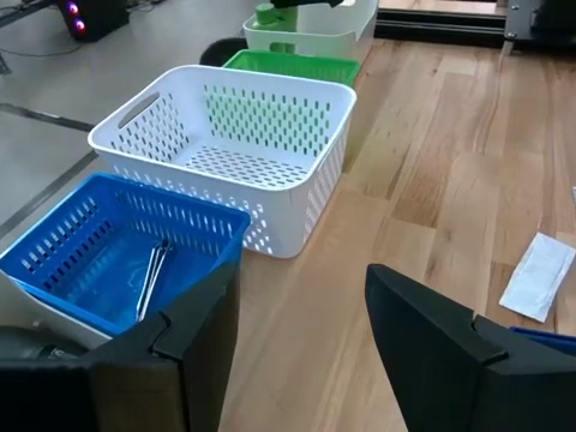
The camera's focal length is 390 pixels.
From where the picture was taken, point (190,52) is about 277.6 centimetres away.
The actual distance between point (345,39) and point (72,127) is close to 215.4 centimetres.
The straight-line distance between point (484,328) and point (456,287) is 24.1 centimetres.
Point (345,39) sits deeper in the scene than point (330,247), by 11.9 centimetres.
